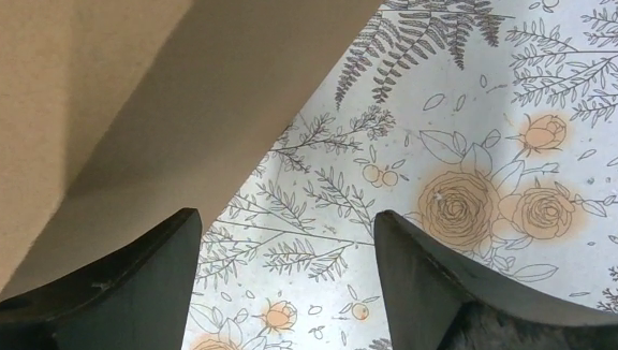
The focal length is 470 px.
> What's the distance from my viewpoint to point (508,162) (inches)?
9.4 inches
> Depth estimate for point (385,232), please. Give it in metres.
0.136 metres
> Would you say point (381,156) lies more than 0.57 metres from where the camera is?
nope
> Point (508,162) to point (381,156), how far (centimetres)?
6.4 centimetres
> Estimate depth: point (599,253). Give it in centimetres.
23.3 centimetres
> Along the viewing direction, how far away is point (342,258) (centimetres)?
26.2 centimetres
